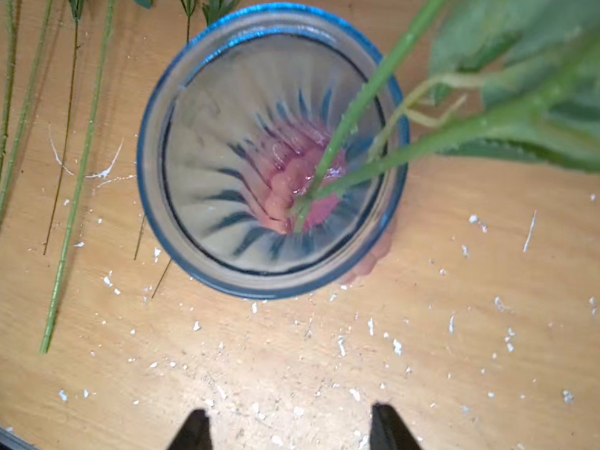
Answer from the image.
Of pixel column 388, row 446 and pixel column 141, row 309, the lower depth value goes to pixel column 388, row 446.
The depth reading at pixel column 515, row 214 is 0.329 m.
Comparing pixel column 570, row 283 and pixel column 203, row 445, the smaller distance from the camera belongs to pixel column 203, row 445.
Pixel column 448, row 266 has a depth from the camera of 0.335 m.
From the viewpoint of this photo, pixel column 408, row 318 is 0.337 m away.
